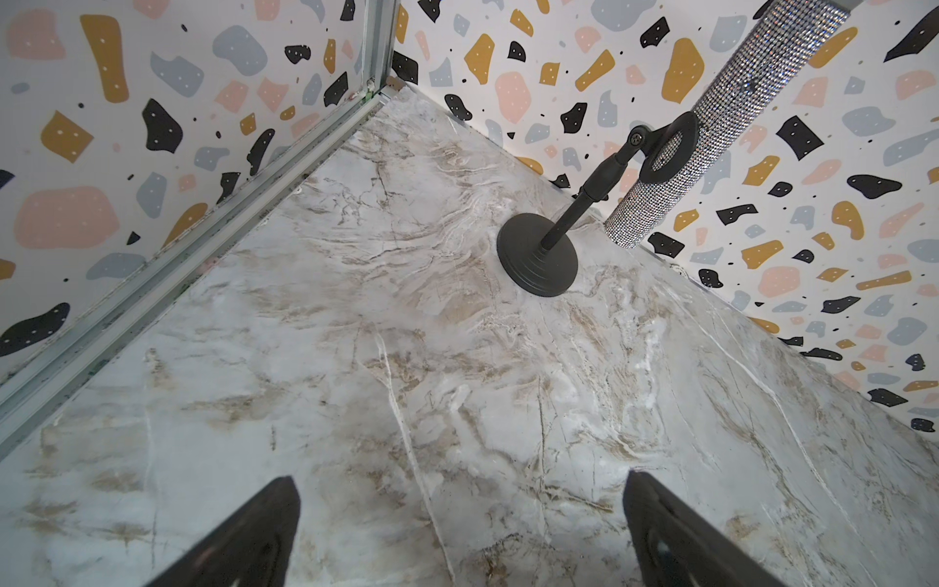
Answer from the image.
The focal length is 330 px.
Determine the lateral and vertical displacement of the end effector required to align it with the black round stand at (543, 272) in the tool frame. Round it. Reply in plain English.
Move the gripper 10 cm right and 6 cm down.
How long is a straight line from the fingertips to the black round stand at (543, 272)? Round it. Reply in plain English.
34 cm.
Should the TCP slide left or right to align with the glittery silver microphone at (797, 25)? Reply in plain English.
Right for the glittery silver microphone at (797, 25).
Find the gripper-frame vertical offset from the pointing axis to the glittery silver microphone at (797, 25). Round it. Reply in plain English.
I'd say 14 cm up.
